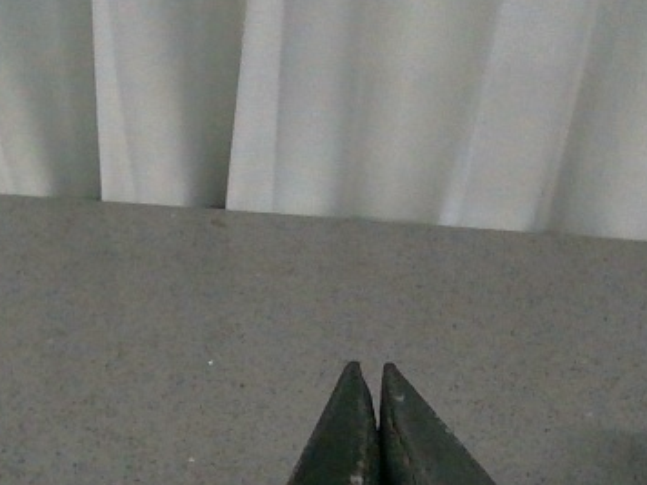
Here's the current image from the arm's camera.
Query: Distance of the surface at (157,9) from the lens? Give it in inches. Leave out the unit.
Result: 22.4
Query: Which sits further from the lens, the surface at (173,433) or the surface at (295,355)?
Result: surface at (295,355)
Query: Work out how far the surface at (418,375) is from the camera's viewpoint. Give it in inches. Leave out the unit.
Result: 19.5
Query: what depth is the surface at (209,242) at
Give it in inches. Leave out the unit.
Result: 24.9
